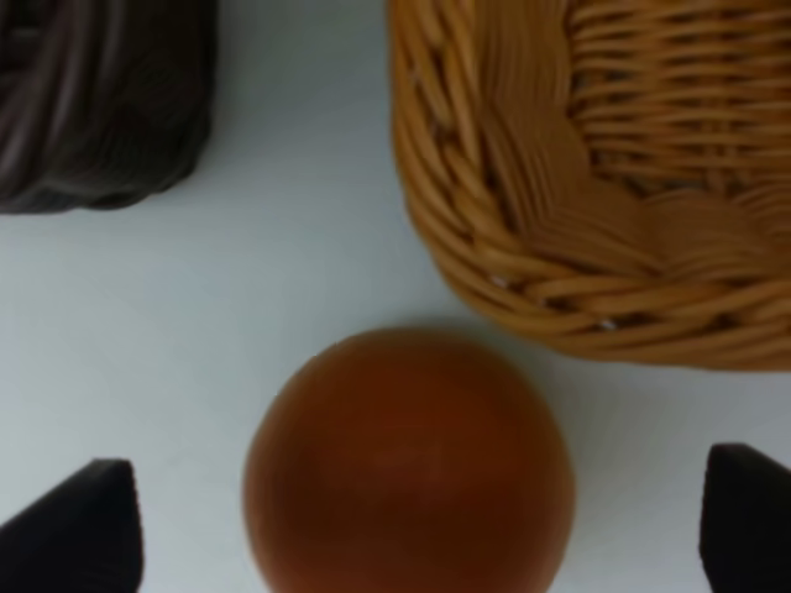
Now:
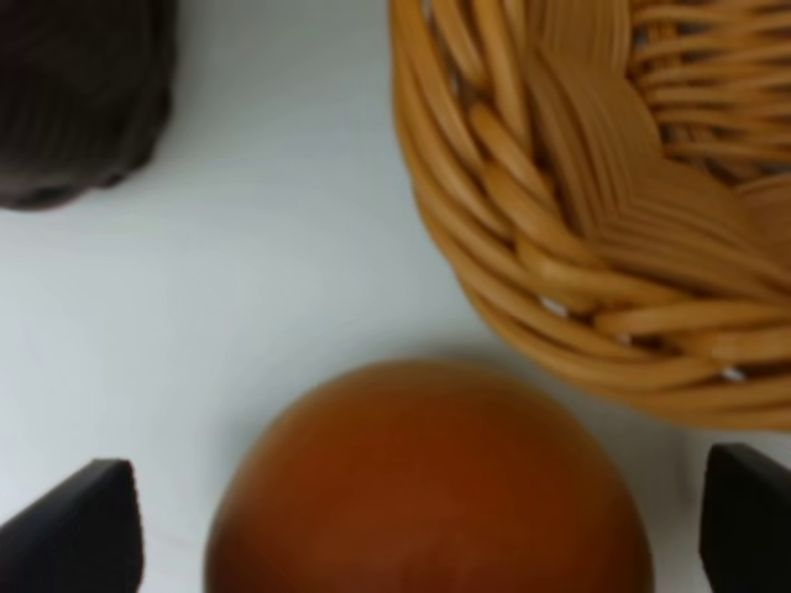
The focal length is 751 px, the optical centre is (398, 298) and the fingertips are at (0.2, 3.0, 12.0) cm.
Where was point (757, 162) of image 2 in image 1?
[663, 179]
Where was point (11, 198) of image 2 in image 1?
[94, 200]
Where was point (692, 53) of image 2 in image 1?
[617, 95]
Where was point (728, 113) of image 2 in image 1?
[642, 141]
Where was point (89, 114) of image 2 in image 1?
[160, 135]
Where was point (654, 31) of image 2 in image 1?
[588, 77]
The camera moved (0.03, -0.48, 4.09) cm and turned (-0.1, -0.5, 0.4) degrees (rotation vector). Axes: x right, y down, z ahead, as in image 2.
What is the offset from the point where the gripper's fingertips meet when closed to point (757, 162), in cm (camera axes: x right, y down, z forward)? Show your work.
Match in image 1: (663, 179)
Lens distortion: small
With the camera's turn undone = (663, 179) rotated by (0.1, 0.5, -0.4) degrees = (670, 175)
Shift in x = 670 − 757 = -87 px
Pixels from centre = 670 − 398 = 272 px
Depth = (focal length × move right − pixels from centre × move ahead) ÷ shift = (751 × 0.03 − 272 × 4.09) ÷ (-87) = (22.53 − 1112.48) ÷ (-87) = -1089.95 ÷ (-87) = 12.5 cm
Right of the camera = (x − centre x) × depth ÷ focal length = (757 − 398) × 12.5 ÷ 751 = 6.0 cm
Down from the camera = (y − centre y) × depth ÷ focal length = (162 − 298) × 12.5 ÷ 751 = -2.3 cm
From the fingertips = (right, down, depth) − fingertips = (6.0, -2.3, 12.5) − (0.2, 3.0, 12.0) = (5.8, -5.3, 0.5) cm
Is that point where the fingertips would close? no
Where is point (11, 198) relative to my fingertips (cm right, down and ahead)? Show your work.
Match in image 1: (94, 200)
Lens distortion: small
With the camera's turn undone = (94, 200) rotated by (0.1, 0.5, -0.4) degrees = (101, 201)
Shift in x = 101 − 11 = 90 px
Pixels from centre = 101 − 398 = -297 px
Depth = (focal length × move right − pixels from centre × move ahead) ÷ shift = (751 × 0.03 − (-297) × 4.09) ÷ 90 = (22.53 − (-1214.73)) ÷ 90 = 1237.26 ÷ 90 = 13.7 cm
Right of the camera = (x − centre x) × depth ÷ focal length = (11 − 398) × 13.7 ÷ 751 = -7.1 cm
Down from the camera = (y − centre y) × depth ÷ focal length = (198 − 298) × 13.7 ÷ 751 = -1.8 cm
From the fingertips = (right, down, depth) − fingertips = (-7.1, -1.8, 13.7) − (0.2, 3.0, 12.0) = (-7.3, -4.8, 1.7) cm
Is that point where the fingertips would close? no
